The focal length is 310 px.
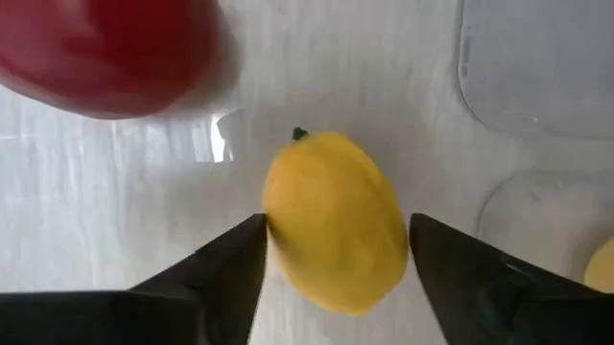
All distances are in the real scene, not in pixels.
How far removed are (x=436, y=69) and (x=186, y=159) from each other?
0.118 m

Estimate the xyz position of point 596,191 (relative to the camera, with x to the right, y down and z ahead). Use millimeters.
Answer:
(144, 8, 155)

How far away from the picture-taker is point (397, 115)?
0.461 ft

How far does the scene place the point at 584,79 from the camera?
0.146 meters

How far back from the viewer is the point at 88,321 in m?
0.036

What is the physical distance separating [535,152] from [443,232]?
9.9 cm

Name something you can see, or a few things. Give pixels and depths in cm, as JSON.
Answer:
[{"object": "yellow lemon", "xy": [334, 223], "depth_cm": 9.8}, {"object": "red apple-like fruit", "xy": [106, 49], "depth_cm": 7.4}]

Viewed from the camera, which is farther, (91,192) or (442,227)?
(91,192)

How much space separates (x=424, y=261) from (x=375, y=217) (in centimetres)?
2.0

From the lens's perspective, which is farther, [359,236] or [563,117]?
[563,117]

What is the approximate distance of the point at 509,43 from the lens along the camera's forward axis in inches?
5.53

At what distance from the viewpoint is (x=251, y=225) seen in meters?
0.094

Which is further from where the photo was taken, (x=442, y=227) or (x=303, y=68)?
(x=303, y=68)

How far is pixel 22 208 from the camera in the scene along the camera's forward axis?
130 mm

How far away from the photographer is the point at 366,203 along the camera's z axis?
100 millimetres

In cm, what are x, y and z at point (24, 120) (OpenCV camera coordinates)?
(-11.7, -2.3, 12.5)

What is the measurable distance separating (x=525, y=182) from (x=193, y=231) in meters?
0.160

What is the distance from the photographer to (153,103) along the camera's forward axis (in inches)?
3.66
